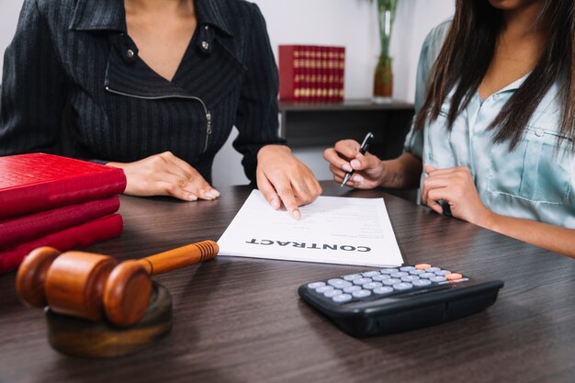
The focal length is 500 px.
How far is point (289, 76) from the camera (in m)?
2.559
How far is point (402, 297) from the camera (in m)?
0.463
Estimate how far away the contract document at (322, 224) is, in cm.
71.4
